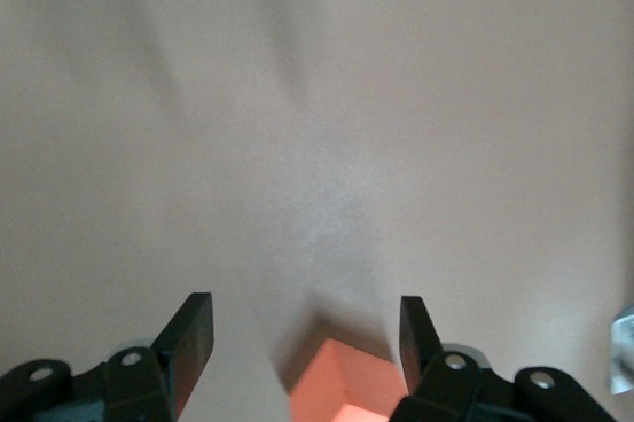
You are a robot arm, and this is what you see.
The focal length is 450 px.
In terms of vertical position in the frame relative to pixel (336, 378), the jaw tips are further up.
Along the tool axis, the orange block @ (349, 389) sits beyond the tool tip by 4.1 inches.
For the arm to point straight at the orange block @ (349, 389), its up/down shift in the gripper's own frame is 3.6 inches down.
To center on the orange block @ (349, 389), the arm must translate right.
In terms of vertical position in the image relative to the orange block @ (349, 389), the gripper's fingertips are further up.
